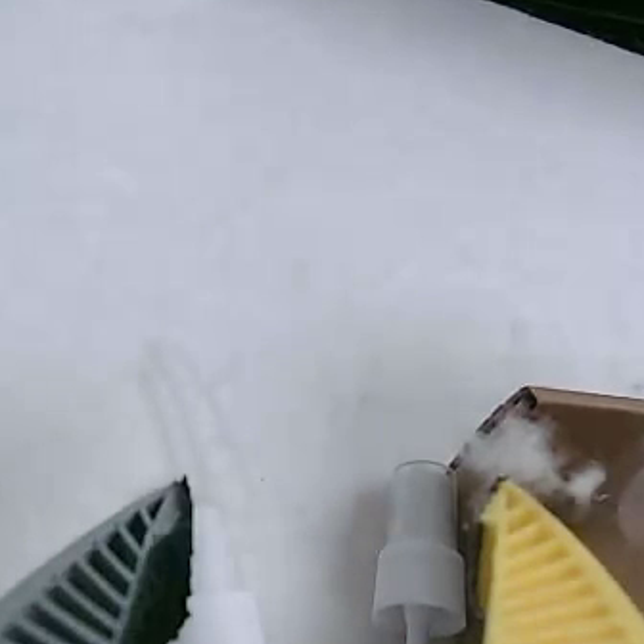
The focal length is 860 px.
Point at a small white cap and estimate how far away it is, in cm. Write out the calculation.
Location: (420, 572)
Edge pixels: (384, 549), (455, 549)
Apparent size = 455 − 384 = 71 px
Actual size ≈ 1.6 cm
Depth = focal length × actual size ÷ apparent size = 860 × 1.6 ÷ 71 = 19.4 cm
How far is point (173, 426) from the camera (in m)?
0.23
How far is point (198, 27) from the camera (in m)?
0.33
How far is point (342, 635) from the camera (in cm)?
21.1
